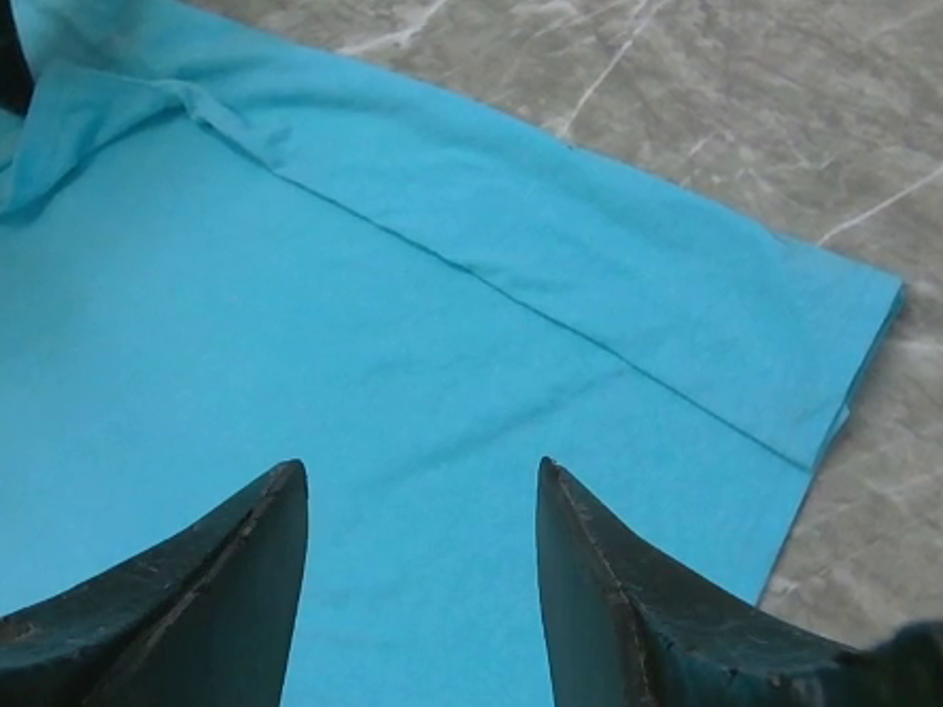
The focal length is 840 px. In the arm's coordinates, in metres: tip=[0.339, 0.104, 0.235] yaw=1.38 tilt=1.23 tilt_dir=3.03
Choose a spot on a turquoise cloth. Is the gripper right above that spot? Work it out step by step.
Turquoise cloth: pixel (249, 249)
Spot straight below the gripper: (561, 597)
Error right in the image ≈ -0.156 m
Error up in the image ≈ 0.183 m
Image right, in the arm's axes = (cos(yaw), sin(yaw)) = (cos(1.38), sin(1.38)) = (0.190, 0.982)
Image up, in the arm's axes = (-sin(yaw), cos(yaw)) = (-0.982, 0.190)
Move = error right · image right + error up · image up = -0.156 · (0.190, 0.982) + 0.183 · (-0.982, 0.190) = (-0.209, -0.118) m
New position = tip + move = (0.339, 0.104) + (-0.209, -0.118) = (0.130, -0.014) m
Distance to move = √((-0.209)² + (-0.118)²) = 0.240 m
Lined up (within 0.02 m)? 0.240 ≥ 0.02, so no
